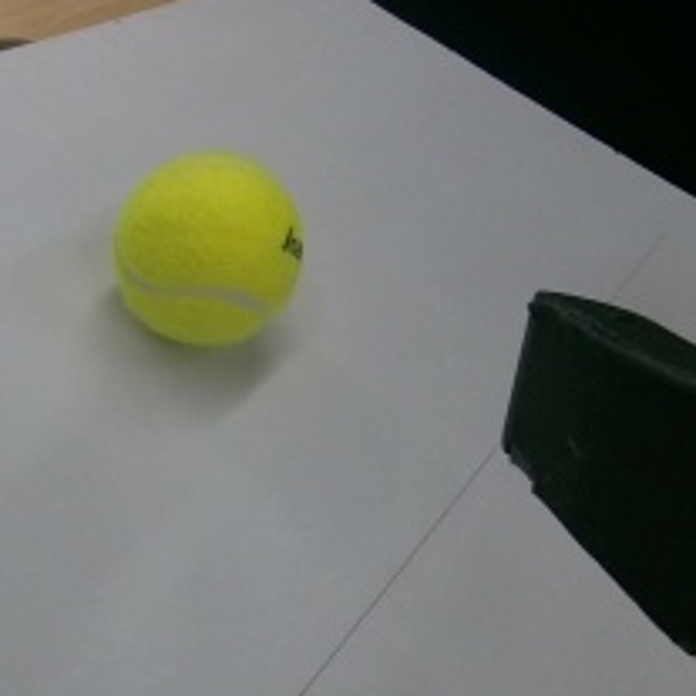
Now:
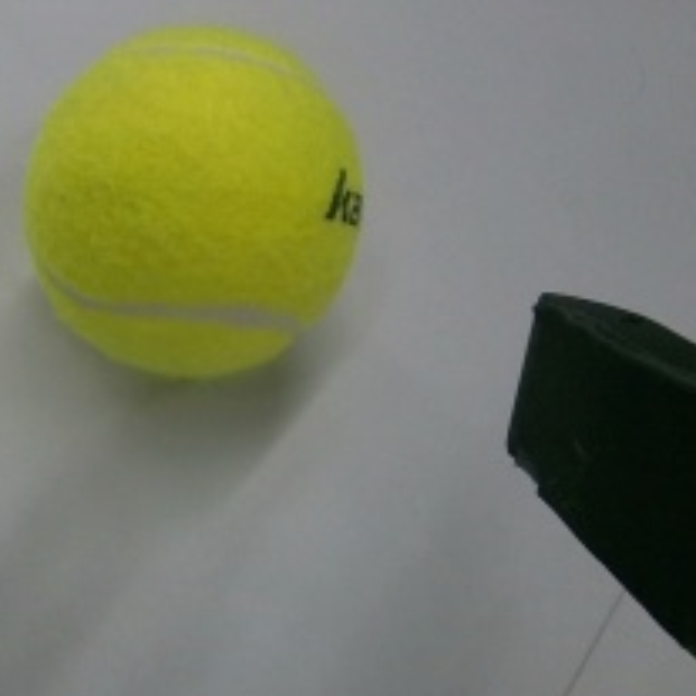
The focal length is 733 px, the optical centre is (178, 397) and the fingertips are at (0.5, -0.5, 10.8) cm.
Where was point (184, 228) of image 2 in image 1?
[210, 246]
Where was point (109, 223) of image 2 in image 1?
[170, 242]
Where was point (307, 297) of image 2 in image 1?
[272, 291]
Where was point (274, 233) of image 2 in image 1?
[255, 252]
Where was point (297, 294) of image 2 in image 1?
[267, 288]
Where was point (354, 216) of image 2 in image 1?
[298, 253]
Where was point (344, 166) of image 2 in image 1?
[292, 224]
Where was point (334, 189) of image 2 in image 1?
[286, 235]
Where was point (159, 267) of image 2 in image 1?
[195, 266]
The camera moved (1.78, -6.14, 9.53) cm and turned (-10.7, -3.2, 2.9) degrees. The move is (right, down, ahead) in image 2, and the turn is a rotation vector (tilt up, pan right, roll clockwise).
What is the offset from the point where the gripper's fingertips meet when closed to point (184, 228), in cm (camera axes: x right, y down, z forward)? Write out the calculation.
In image 1: (210, 246)
Lens distortion: small
Corrected for the turn = (210, 246) rotated by (10.7, 3.2, -2.9) degrees = (243, 92)
Shift in y = 92 - 228 = -136 px
Pixels from centre = 92 - 397 = -305 px
Depth = (focal length * move down - pixels from centre * move ahead) / shift = (733 * (-6.14) - (-305) * 9.53) / (-136) = (-4500.62 - (-2906.65)) / (-136) = -1593.97 / (-136) = 11.7 cm
Right of the camera = (x - centre x) * depth / focal length = (184 - 178) * 11.7 / 733 = 0.1 cm
Down from the camera = (y - centre y) * depth / focal length = (228 - 397) * 11.7 / 733 = -2.7 cm
Offset = (right, down, depth) - fingertips = (0.1, -2.7, 11.7) - (0.5, -0.5, 10.8) = (-0.4, -2.2, 0.9) cm
Between the fingers? no
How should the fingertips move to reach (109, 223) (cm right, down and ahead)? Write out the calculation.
In image 1: (170, 242)
Lens distortion: small
Corrected for the turn = (170, 242) rotated by (10.7, 3.2, -2.9) degrees = (200, 91)
Shift in y = 91 - 223 = -132 px
Pixels from centre = 91 - 397 = -306 px
Depth = (focal length * move down - pixels from centre * move ahead) / shift = (733 * (-6.14) - (-306) * 9.53) / (-132) = (-4500.62 - (-2916.18)) / (-132) = -1584.44 / (-132) = 12.0 cm
Right of the camera = (x - centre x) * depth / focal length = (109 - 178) * 12.0 / 733 = -1.1 cm
Down from the camera = (y - centre y) * depth / focal length = (223 - 397) * 12.0 / 733 = -2.8 cm
Offset = (right, down, depth) - fingertips = (-1.1, -2.8, 12.0) - (0.5, -0.5, 10.8) = (-1.6, -2.3, 1.2) cm
Between the fingers? no
